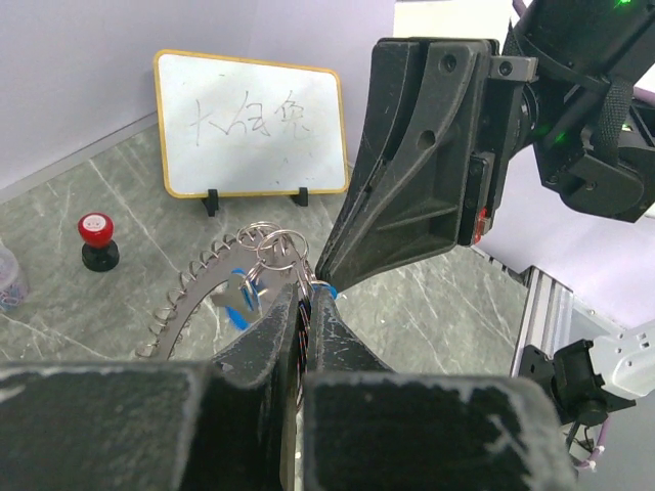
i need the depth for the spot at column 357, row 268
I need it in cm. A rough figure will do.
Approximately 19cm.
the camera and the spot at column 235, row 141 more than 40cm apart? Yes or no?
yes
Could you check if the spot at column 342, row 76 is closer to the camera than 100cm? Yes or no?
yes
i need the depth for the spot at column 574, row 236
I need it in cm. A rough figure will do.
About 72cm from the camera.
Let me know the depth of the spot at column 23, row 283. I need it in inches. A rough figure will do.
Maybe 17in.
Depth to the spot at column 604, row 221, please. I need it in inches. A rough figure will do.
Maybe 27in.
